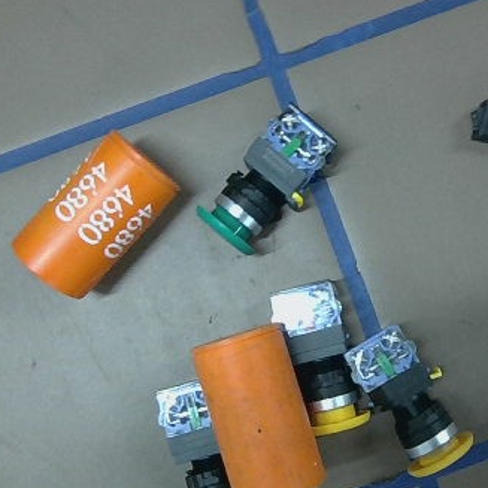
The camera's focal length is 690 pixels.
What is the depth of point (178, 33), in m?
0.390
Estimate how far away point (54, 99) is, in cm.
39.1
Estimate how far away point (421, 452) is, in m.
0.352
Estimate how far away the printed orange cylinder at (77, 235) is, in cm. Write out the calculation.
Real size ≈ 7.9 cm
Edge pixels: (40, 278), (146, 159)
Apparent size = sqrt((146 - 40)^2 + (278 - 159)^2) = 159 px
Distance = focal length * real size / apparent size = 690 * 7.9 / 159 = 34.3 cm
